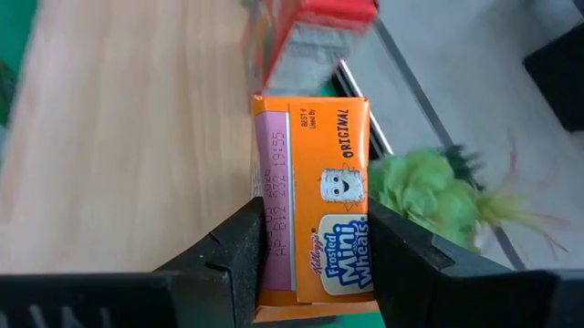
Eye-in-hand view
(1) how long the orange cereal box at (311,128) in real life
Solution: 6.3 cm
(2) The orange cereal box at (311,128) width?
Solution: 3.2 cm
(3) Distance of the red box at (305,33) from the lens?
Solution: 14.1 cm
